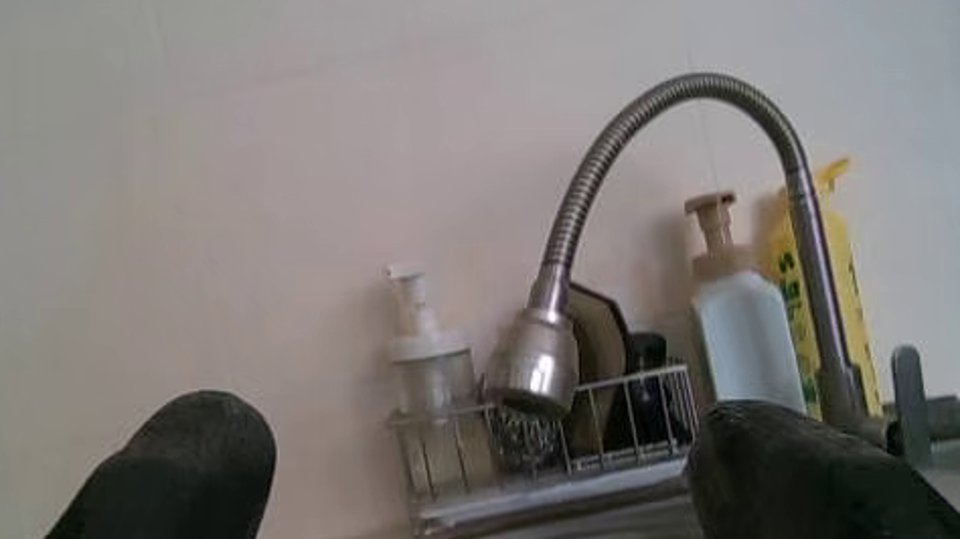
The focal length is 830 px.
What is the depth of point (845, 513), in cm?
7.0
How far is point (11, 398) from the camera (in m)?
0.62
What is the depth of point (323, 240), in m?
0.61
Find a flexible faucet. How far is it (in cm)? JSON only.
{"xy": [531, 375], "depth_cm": 35.7}
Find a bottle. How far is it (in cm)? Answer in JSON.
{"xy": [742, 325], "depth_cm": 53.5}
